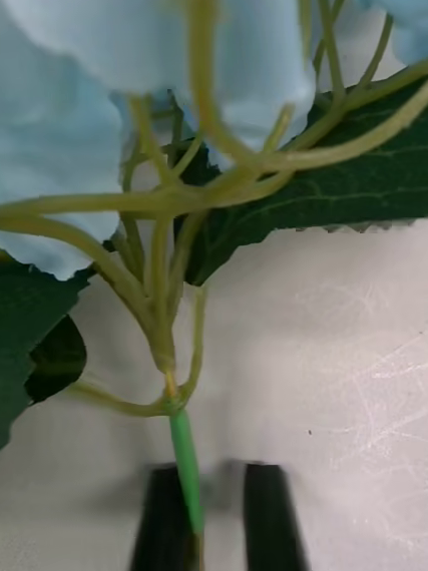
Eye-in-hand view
real distance the point at (x=81, y=458) to the point at (x=366, y=414) (inches)	2.8
range to the point at (x=366, y=414) (inches)	3.8
the point at (x=318, y=268) depth (inches)	3.6
distance camera to the point at (x=261, y=425) (inches)	3.8
